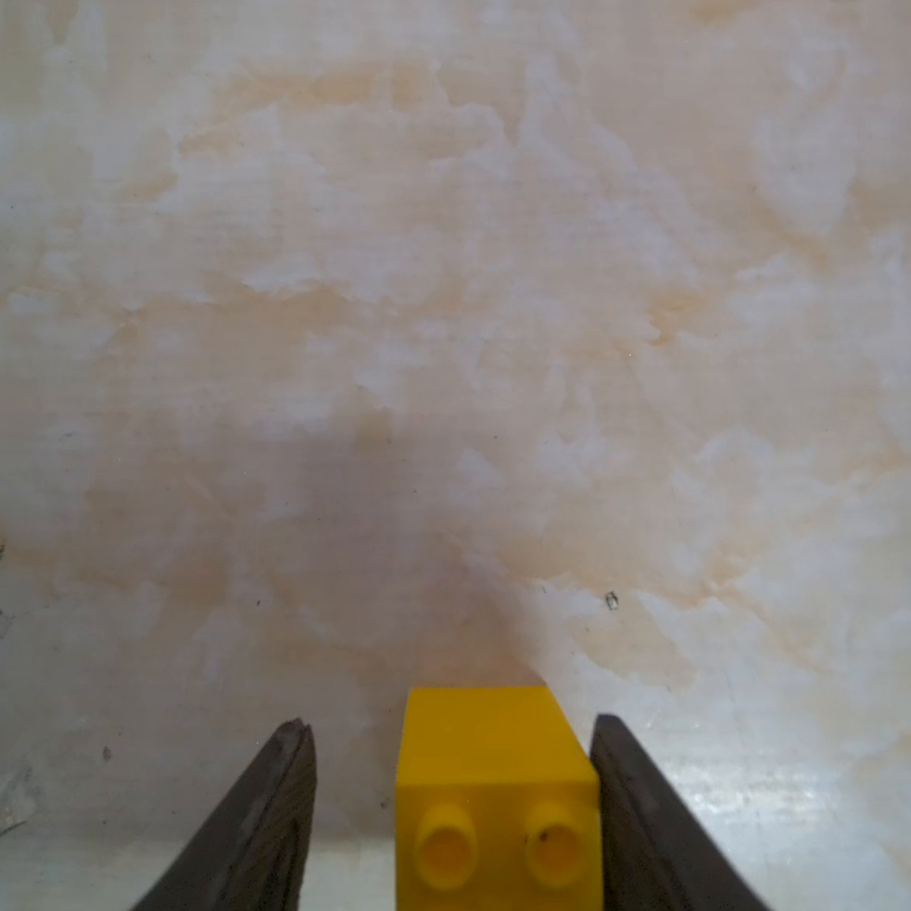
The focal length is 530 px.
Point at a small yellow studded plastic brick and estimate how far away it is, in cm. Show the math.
Pixel: (495, 763)
Endpoints: (396, 816), (598, 816)
Span in pixels = 598 − 396 = 202 px
Actual span ≈ 2.9 cm
Depth = focal length × actual span ÷ span in pixels = 530 × 2.9 ÷ 202 = 7.6 cm
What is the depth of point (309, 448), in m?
0.121
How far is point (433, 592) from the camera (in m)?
0.120
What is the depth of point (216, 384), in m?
0.122
